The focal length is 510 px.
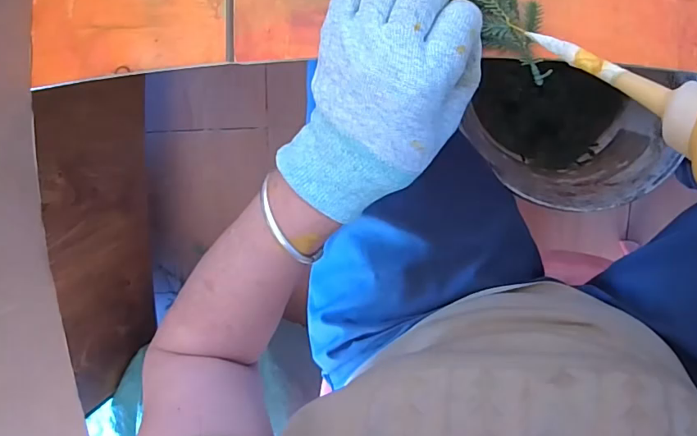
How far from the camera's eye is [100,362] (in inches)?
26.60

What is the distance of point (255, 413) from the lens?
318 mm

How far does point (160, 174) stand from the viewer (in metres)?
0.90

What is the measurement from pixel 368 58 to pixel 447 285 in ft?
0.81

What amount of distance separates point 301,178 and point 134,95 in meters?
0.57

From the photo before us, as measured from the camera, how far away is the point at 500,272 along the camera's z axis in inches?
16.84

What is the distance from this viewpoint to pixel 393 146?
9.70 inches

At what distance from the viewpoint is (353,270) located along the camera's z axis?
0.45m

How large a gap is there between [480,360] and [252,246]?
158 mm

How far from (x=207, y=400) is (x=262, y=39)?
9.03 inches

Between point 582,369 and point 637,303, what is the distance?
0.522 ft

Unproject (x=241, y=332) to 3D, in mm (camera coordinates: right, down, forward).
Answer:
(-73, 77, 333)

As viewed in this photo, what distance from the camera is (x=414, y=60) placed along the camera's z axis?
22.2cm

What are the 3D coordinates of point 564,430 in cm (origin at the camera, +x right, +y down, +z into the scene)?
(11.5, 11.2, 23.4)

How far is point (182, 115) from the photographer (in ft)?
2.89

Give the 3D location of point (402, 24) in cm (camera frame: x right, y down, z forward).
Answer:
(2.5, -8.9, 22.1)

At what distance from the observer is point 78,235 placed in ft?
2.06
